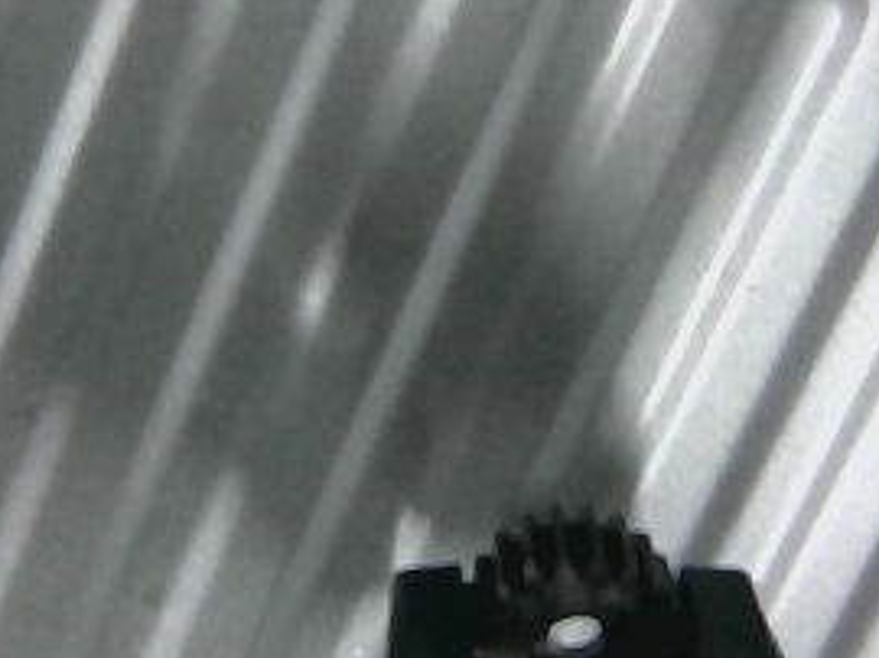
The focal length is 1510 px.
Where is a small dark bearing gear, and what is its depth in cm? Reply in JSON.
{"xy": [577, 656], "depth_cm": 14.2}
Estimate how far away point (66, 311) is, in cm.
16.5
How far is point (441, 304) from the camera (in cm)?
16.8
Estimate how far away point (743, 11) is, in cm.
16.3
